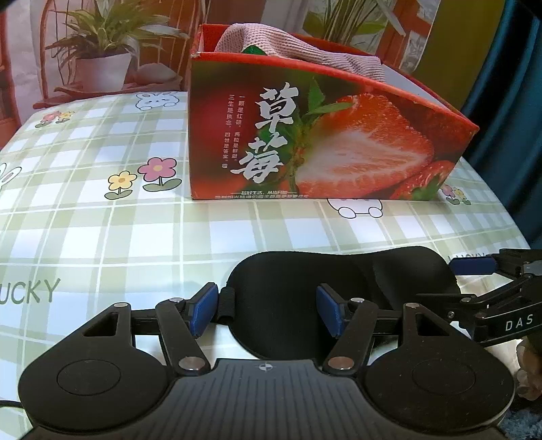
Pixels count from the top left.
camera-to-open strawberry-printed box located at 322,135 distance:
0.19 m
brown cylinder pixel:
brown cylinder not found
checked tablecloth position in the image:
102,220
